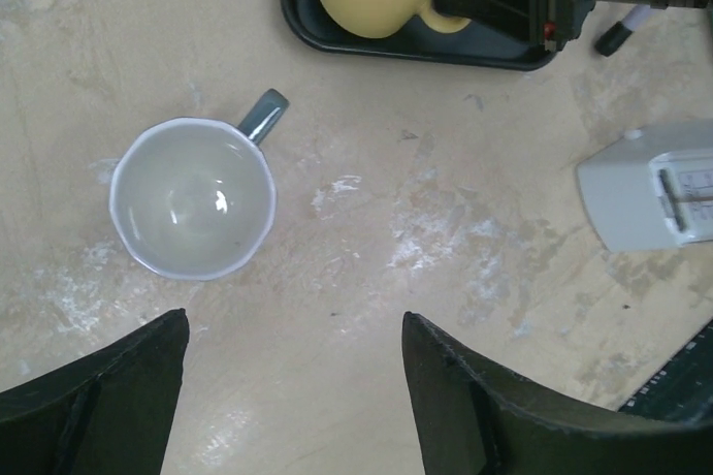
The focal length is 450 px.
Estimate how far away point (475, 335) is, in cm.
39.6
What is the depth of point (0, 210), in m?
0.304
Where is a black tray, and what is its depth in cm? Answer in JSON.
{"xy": [493, 48], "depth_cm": 37.6}
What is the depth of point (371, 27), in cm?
31.6
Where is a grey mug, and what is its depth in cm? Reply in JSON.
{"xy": [194, 197], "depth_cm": 27.1}
